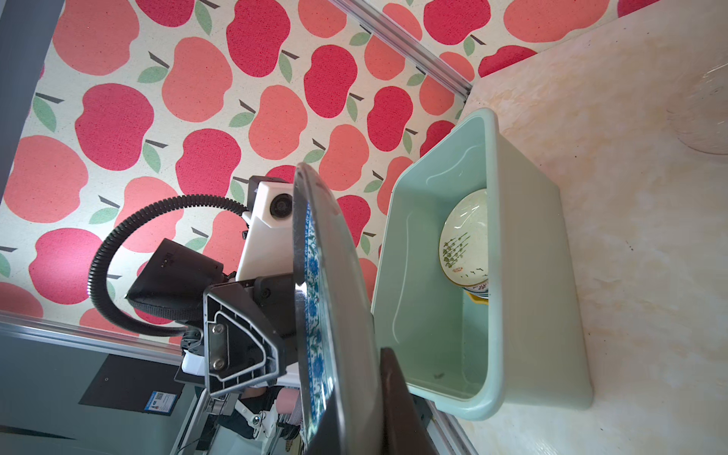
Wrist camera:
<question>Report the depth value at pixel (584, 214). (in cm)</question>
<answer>Around 38 cm.</answer>
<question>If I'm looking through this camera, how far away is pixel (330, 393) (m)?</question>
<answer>I'd say 0.06 m.</answer>
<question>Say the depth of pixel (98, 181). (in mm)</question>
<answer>I'd estimate 600 mm.</answer>
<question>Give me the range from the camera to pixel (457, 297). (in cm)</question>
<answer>Roughly 52 cm from the viewpoint.</answer>
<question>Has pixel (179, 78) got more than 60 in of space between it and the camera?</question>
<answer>no</answer>
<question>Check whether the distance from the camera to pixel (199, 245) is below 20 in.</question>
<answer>no</answer>
